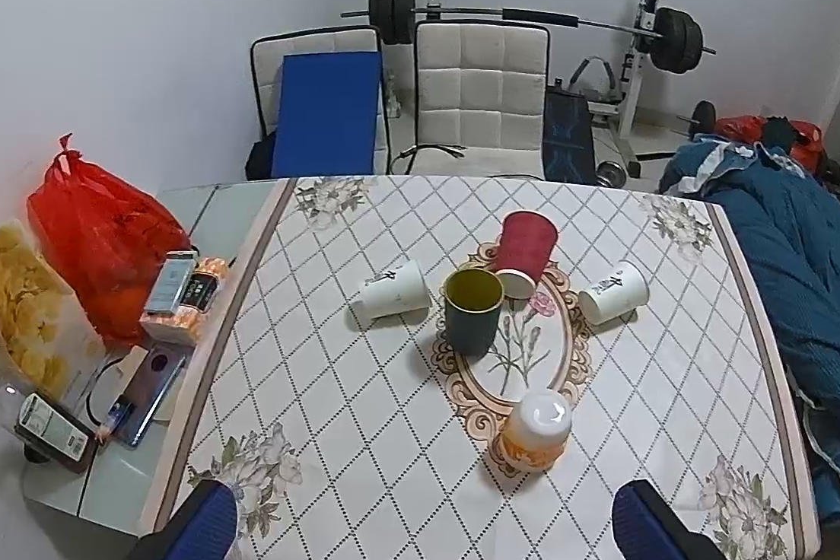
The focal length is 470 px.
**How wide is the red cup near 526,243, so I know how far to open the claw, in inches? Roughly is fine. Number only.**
3

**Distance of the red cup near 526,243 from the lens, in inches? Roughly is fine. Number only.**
25

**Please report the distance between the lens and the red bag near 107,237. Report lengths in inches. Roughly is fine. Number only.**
23

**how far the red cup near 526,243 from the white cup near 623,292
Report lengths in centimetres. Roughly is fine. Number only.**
15

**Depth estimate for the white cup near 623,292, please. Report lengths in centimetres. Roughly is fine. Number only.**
59

